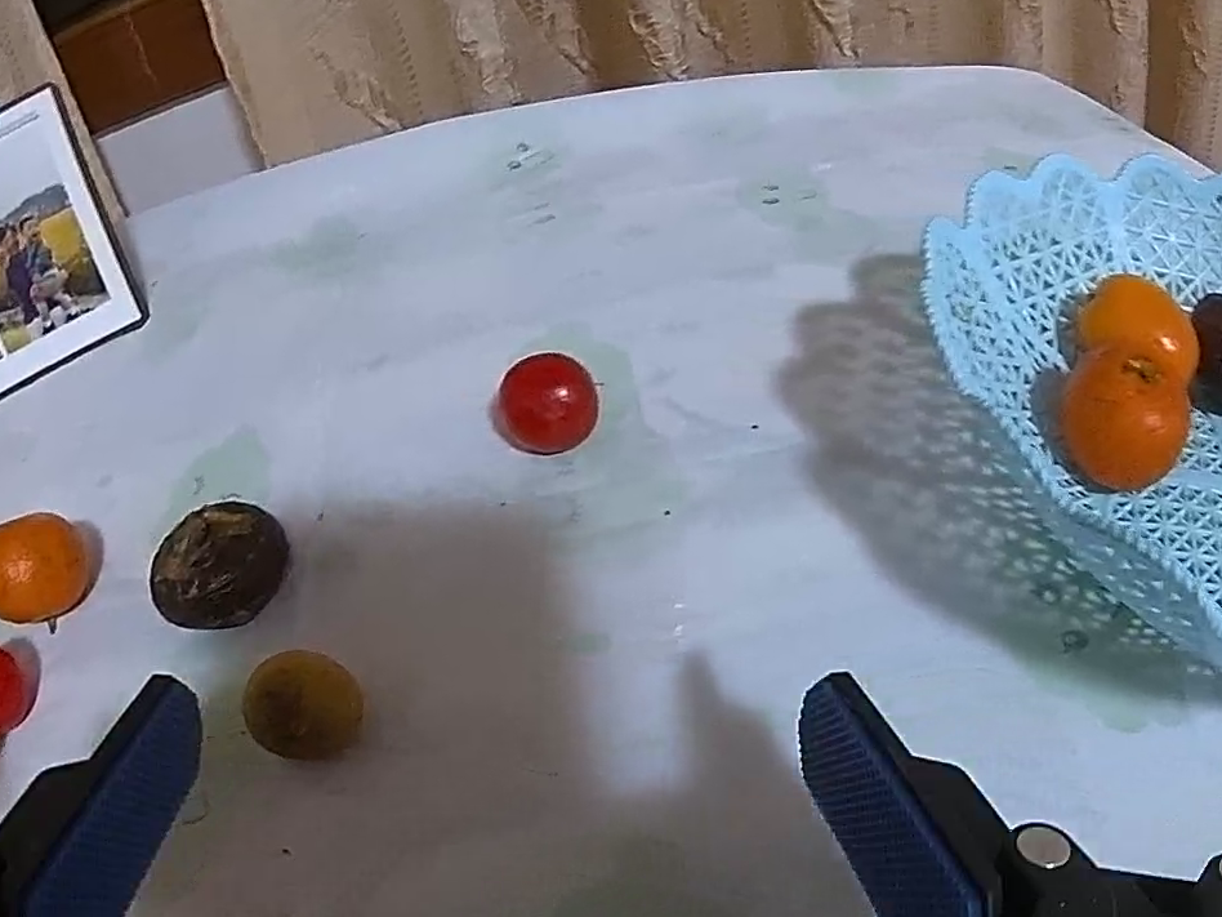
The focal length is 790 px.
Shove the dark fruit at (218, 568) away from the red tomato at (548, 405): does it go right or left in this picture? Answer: left
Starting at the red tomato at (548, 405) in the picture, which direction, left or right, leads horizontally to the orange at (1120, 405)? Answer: right
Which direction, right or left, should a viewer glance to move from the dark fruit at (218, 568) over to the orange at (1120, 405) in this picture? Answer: right
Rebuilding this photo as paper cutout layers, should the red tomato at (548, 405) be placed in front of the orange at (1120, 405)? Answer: no
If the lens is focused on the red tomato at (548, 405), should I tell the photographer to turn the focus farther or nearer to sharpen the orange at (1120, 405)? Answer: nearer
